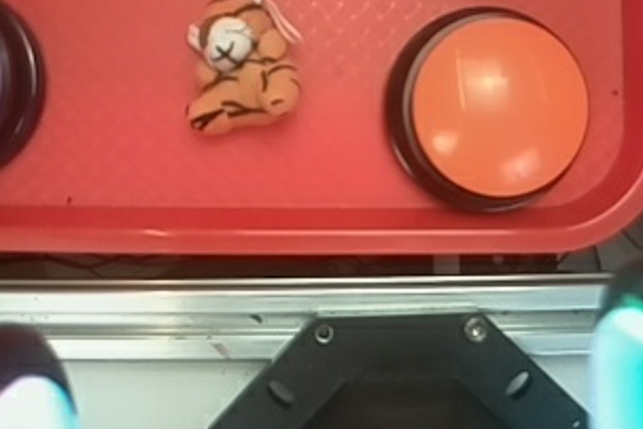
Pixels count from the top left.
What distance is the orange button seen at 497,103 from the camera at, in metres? ~0.277 m
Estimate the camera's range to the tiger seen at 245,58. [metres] ~0.283 m
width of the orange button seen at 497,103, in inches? ~2.8 in
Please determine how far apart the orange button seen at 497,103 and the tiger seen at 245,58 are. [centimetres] ~10.2 cm
